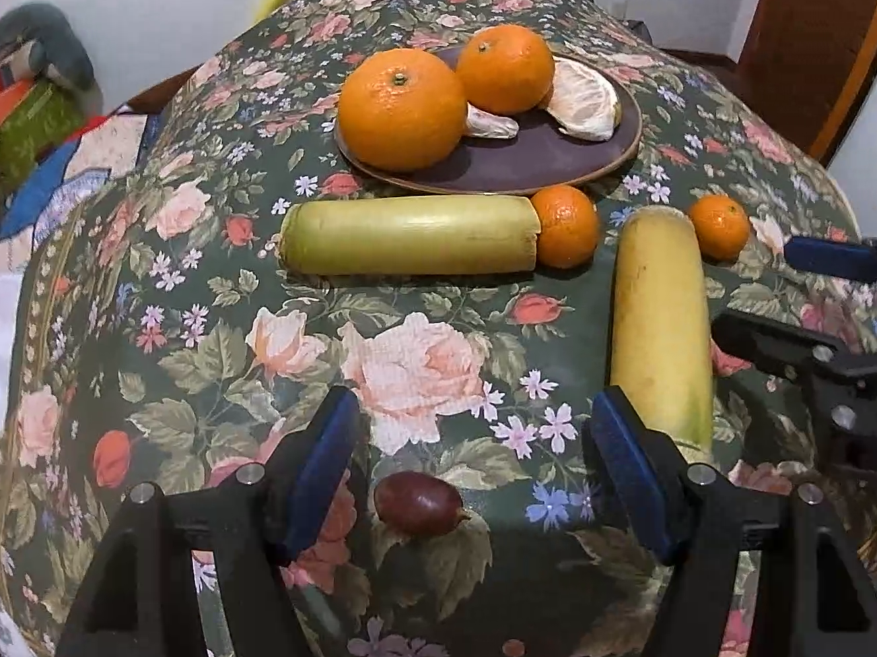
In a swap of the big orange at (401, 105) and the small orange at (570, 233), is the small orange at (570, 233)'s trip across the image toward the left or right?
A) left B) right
A)
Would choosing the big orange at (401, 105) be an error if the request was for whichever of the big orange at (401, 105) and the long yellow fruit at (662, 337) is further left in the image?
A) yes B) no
B)
